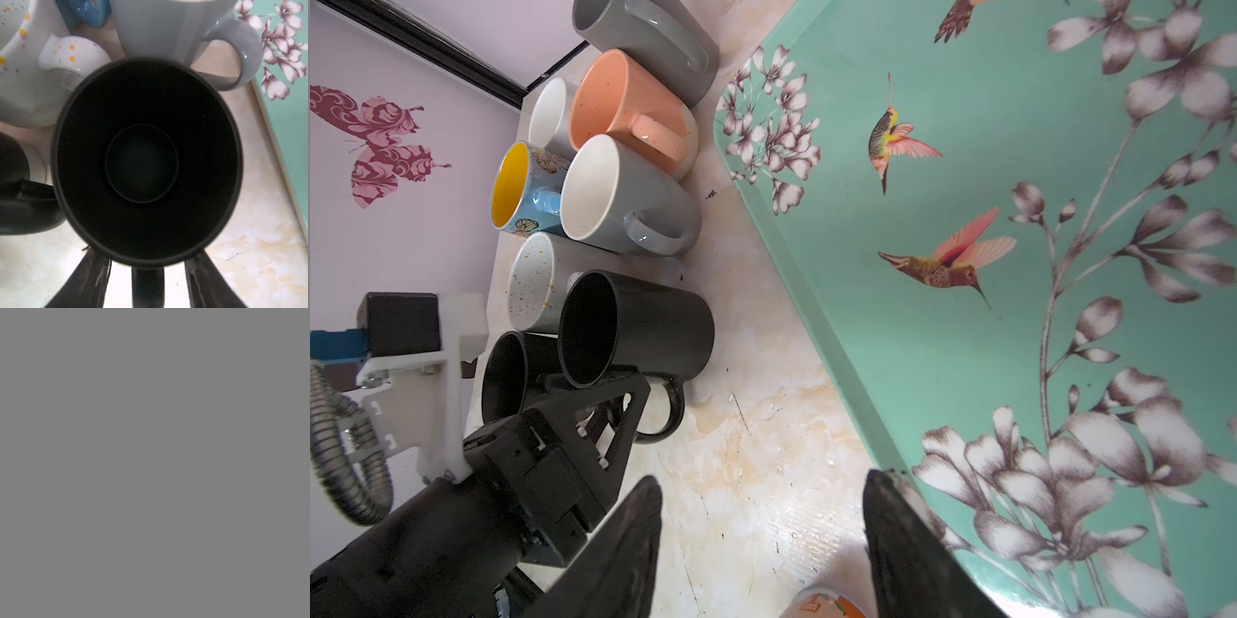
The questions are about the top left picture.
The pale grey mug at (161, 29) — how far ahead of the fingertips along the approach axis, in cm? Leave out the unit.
4.5

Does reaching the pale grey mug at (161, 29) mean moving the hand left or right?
right

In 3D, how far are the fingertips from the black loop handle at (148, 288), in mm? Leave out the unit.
18

